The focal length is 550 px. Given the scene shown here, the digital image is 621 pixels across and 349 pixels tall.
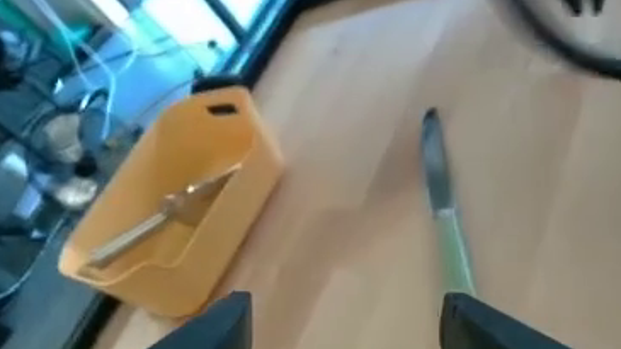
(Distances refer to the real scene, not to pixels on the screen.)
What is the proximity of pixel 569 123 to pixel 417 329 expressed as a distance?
168mm

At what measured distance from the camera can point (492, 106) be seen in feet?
1.37

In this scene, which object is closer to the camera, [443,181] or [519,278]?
[519,278]

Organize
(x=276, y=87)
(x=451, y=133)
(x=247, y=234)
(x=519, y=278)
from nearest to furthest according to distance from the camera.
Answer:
1. (x=519, y=278)
2. (x=451, y=133)
3. (x=247, y=234)
4. (x=276, y=87)

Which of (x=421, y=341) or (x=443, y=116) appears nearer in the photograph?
(x=421, y=341)

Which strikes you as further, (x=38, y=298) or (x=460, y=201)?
(x=38, y=298)

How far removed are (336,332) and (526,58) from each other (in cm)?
25.2

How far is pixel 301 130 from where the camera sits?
1.806 ft

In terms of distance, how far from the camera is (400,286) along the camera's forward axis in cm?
35.5

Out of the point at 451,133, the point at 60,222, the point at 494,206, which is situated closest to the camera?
the point at 494,206

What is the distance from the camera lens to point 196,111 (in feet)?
1.80

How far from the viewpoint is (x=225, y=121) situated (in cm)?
53.8

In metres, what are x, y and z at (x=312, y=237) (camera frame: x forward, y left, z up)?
(0.437, -0.001, -0.051)

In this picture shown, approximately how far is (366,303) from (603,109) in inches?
7.67

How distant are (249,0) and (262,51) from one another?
3021 mm

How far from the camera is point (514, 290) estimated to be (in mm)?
309

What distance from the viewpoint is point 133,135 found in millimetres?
2503

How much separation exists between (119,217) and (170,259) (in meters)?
0.07

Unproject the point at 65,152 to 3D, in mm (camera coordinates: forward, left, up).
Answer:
(2461, 1107, 98)

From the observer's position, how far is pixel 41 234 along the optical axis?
308.0 centimetres

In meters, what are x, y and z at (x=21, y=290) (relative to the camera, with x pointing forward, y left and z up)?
(2.827, 1.538, -0.614)

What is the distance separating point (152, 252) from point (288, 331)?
16.7 cm

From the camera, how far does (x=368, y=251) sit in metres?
0.39
